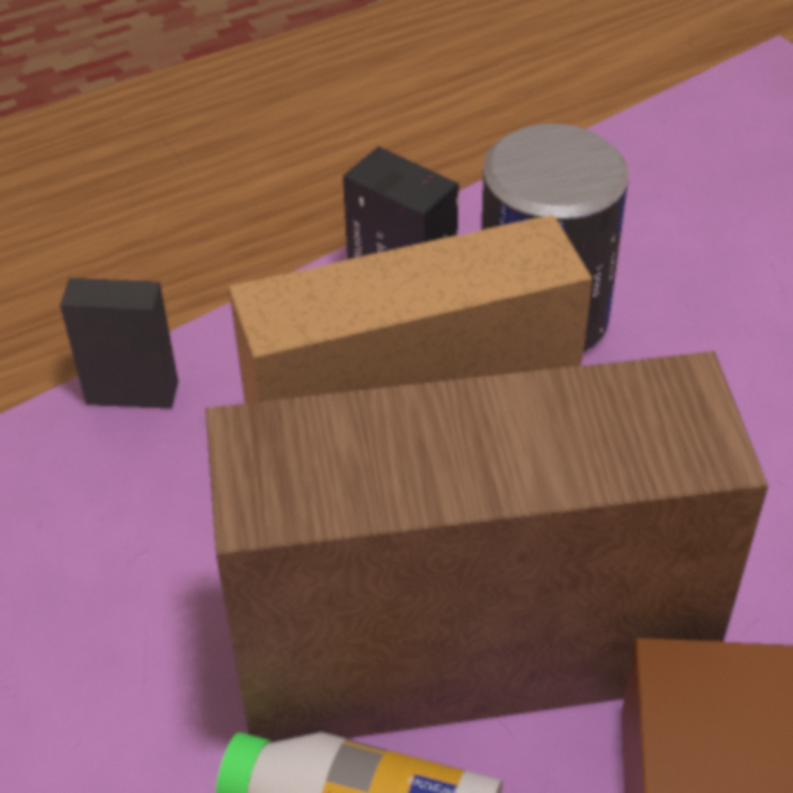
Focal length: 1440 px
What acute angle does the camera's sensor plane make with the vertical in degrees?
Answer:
48
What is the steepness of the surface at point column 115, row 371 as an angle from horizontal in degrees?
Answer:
90
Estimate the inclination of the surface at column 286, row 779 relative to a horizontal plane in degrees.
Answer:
32
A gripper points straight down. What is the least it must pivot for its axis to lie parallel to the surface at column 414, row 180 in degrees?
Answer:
90
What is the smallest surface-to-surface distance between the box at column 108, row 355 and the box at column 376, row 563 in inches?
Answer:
5.4
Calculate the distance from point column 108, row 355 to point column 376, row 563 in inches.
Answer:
10.1
